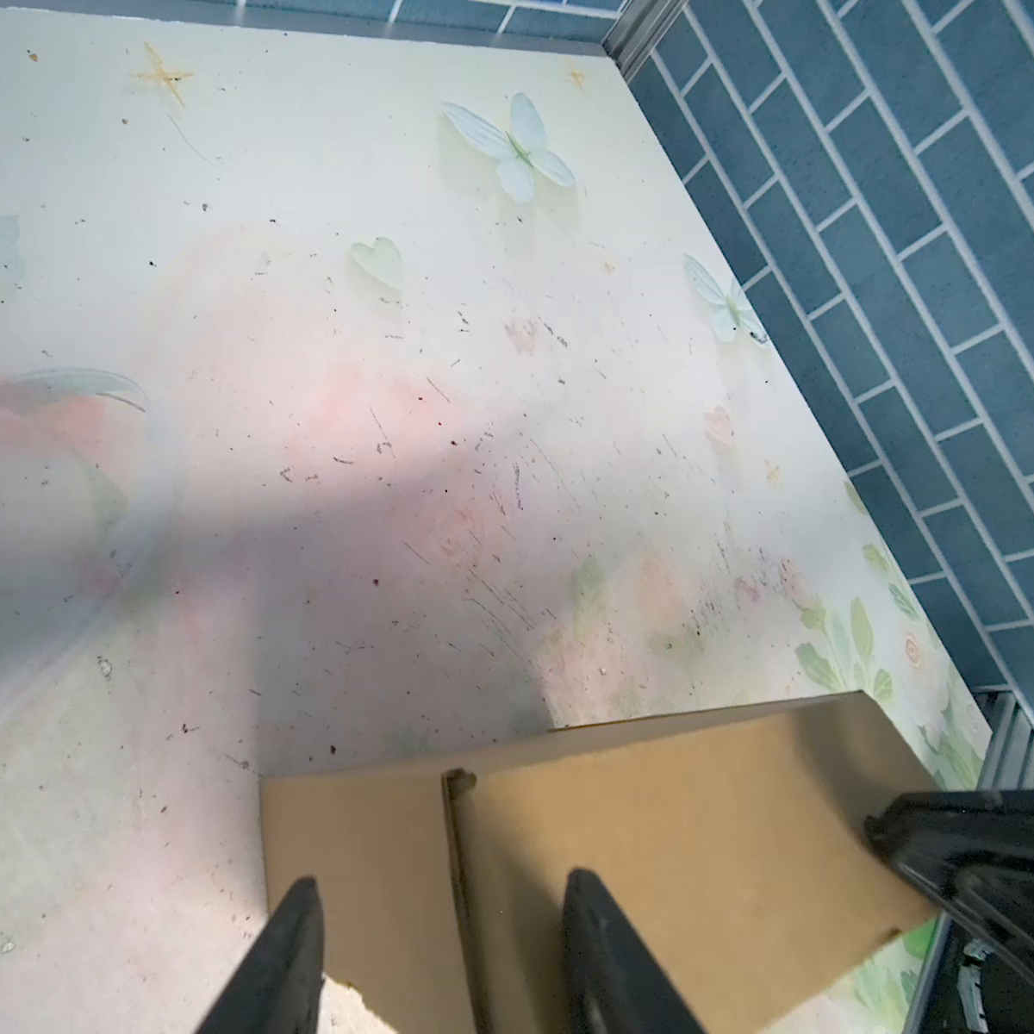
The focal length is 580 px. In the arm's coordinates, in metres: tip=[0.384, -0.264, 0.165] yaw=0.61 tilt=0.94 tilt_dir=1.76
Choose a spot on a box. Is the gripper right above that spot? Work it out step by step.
Box: at (664, 850)
Where the gripper would land: (442, 882)
Error right in the picture ≈ 0.048 m
Error up in the picture ≈ 0.002 m
Picture right, in the arm's axes = (cos(yaw), sin(yaw)) = (cos(0.61), sin(0.61)) = (0.820, 0.573)
Picture up, in the arm's axes = (-sin(yaw), cos(yaw)) = (-0.573, 0.820)
Move = error right × picture right + error up × picture up = 0.048 × (0.820, 0.573) + 0.002 × (-0.573, 0.820) = (0.038, 0.029) m
Goal = tip + move = (0.384, -0.264) + (0.038, 0.029) = (0.422, -0.235) m
Length of the move = √(0.038² + 0.029²) = 0.048 m
Lined up (within 0.02 m)? 0.048 ≥ 0.02, so no
